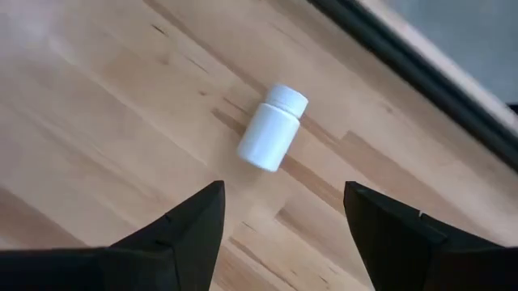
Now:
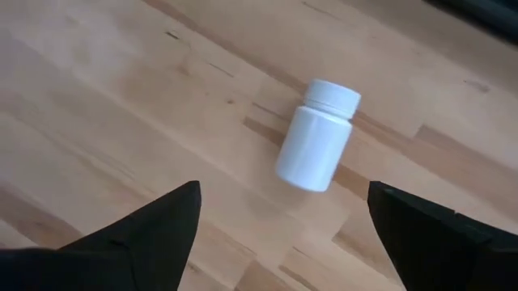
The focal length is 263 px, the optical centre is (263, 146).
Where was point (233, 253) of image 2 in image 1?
hidden
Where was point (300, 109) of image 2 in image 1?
[263, 105]
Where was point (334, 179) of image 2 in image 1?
[280, 166]
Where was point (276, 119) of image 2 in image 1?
[239, 112]
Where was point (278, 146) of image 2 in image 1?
[239, 135]
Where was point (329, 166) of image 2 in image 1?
[280, 151]
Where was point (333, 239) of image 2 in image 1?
[276, 217]
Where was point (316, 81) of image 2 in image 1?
[277, 85]
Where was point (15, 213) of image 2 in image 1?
out of view
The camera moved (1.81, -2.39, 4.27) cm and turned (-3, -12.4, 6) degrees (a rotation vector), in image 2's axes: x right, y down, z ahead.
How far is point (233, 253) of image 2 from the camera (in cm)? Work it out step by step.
Same point in image 1: hidden, so can't triangulate
Depth by eye ≈ 22.9 cm
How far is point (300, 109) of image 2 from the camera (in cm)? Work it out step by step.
Same point in image 1: (263, 105)
Lens distortion: small
Corrected for the turn = (263, 105) rotated by (3, 12.4, -6) degrees = (316, 87)
Shift in y = 87 - 109 = -22 px
Pixels from centre = 87 - 146 = -59 px
Depth = (focal length × move down - pixels from centre × move ahead) / shift = (263 × (-2.39) - (-59) × 4.27) / (-22) = (-628.57 - (-251.93)) / (-22) = -376.64 / (-22) = 17.1 cm
